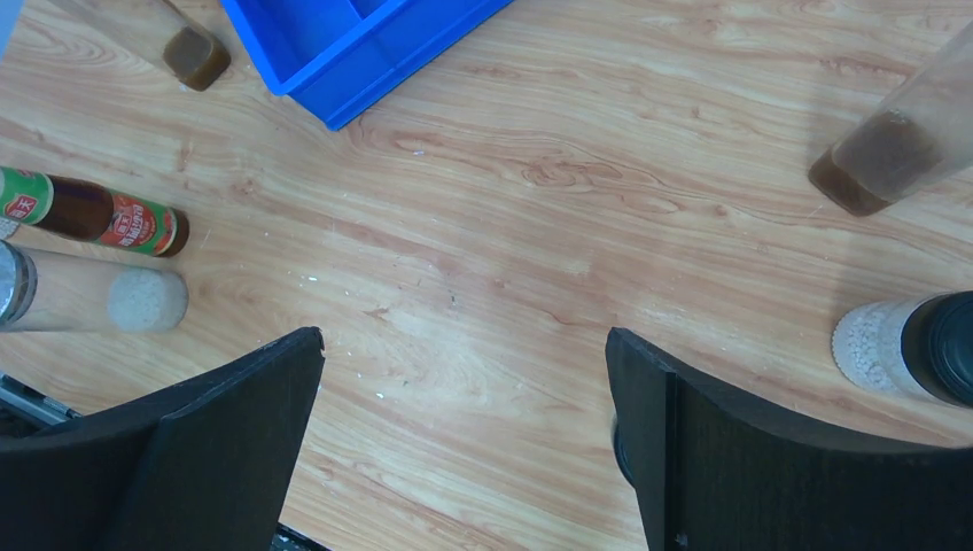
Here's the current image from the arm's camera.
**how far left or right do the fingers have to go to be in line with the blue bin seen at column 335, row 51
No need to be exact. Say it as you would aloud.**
left by eleven centimetres

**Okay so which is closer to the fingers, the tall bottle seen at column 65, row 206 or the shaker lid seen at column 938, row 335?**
the shaker lid

